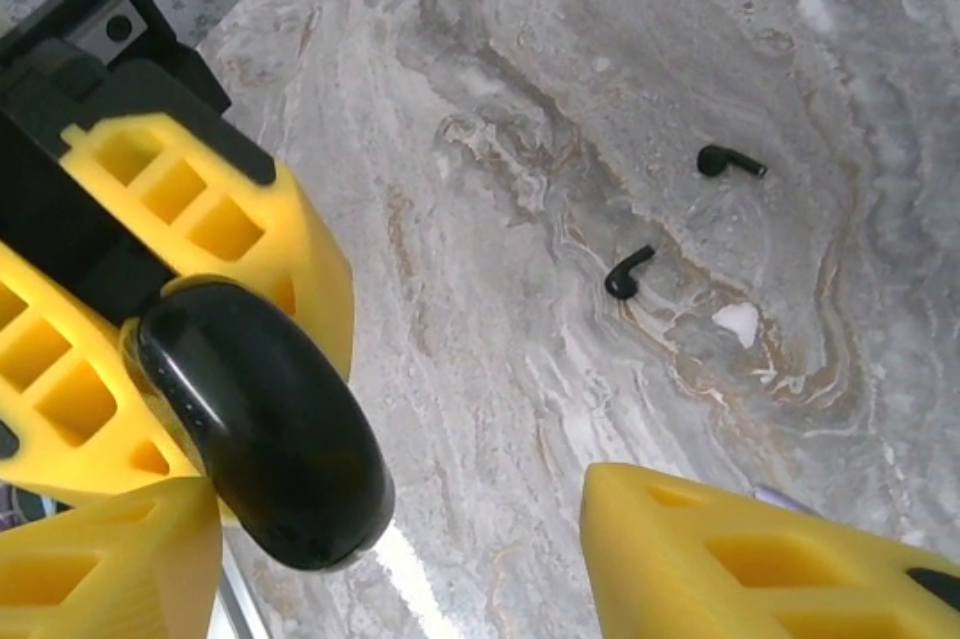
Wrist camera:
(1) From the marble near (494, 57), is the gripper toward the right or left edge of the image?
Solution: Left
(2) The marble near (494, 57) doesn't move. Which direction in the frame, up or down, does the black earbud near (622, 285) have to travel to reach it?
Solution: Up
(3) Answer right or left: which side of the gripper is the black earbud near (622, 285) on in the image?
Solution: Right
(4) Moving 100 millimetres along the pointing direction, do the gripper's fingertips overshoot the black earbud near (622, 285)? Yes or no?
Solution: No
